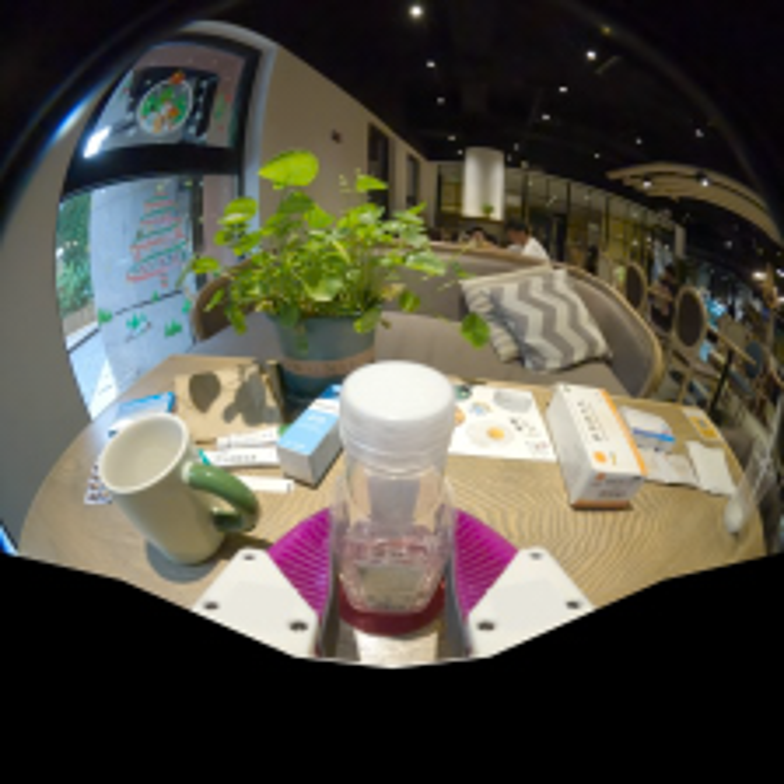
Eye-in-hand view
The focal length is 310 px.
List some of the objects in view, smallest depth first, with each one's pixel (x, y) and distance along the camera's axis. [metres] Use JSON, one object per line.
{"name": "white mug", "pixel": [183, 505], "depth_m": 0.157}
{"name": "white orange box", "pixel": [600, 463], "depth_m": 0.222}
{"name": "blue white box", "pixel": [306, 449], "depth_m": 0.252}
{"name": "green potted plant", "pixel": [323, 278], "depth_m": 0.273}
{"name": "blue white box", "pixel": [166, 400], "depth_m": 0.323}
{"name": "brown paper bag", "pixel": [236, 400], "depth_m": 0.341}
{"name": "white printed paper", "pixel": [488, 421], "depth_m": 0.359}
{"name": "gray zigzag pillow", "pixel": [551, 327], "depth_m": 0.965}
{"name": "wooden chair", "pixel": [208, 323], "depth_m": 1.041}
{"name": "gray sofa", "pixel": [432, 337], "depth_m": 1.130}
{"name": "wooden chair", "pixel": [635, 285], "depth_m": 1.948}
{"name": "white cylindrical lamp", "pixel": [484, 169], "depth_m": 3.755}

